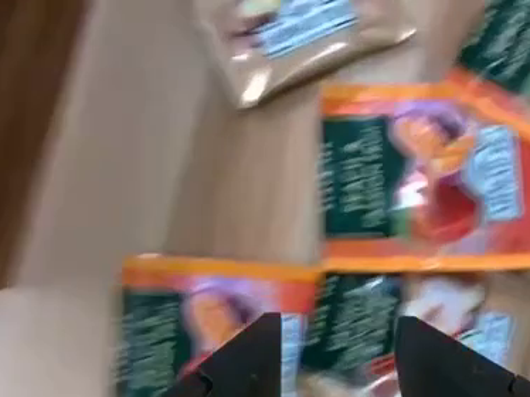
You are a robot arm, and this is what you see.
In the wrist camera image, what side-to-side and up-down translation aligns the tool tip with the vanilla packet near <279, 41>, in centimetres? Answer in JSON. Use signs: + is right and up. -> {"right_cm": -2.0, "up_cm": 7.2}
Camera view: the orange-edged packet near <434, 179> left or right of the gripper? Answer in JSON. -> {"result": "right"}
What vertical offset, in the gripper frame, lies between the orange-edged packet near <434, 179> and the gripper's approach axis, in centimetres? Answer in JSON. Positive means up. -> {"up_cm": 2.8}
